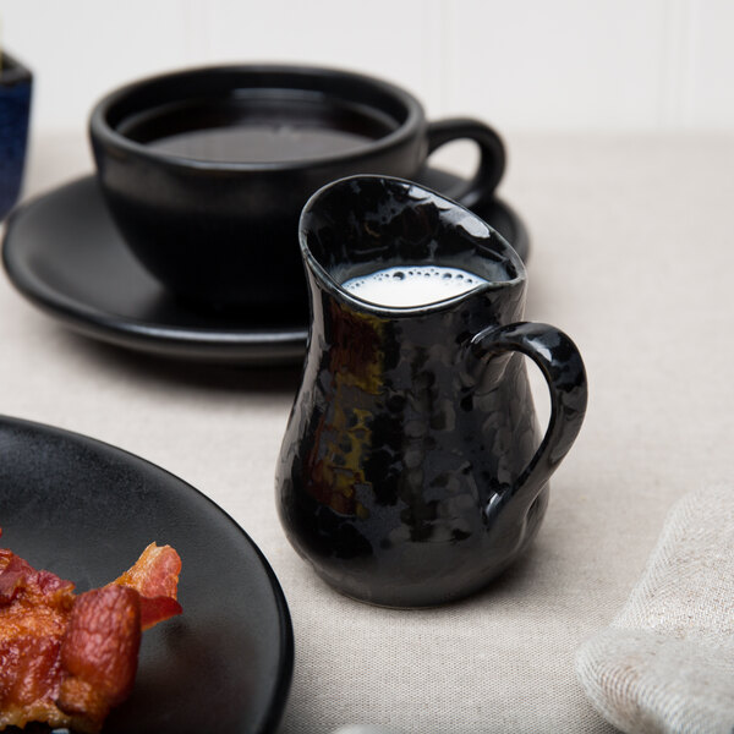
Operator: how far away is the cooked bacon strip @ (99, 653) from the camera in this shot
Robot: I'd say 0.369 metres.
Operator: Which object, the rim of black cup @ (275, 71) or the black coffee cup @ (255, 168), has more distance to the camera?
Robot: Probably the rim of black cup.
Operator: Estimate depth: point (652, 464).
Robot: 0.495 metres.
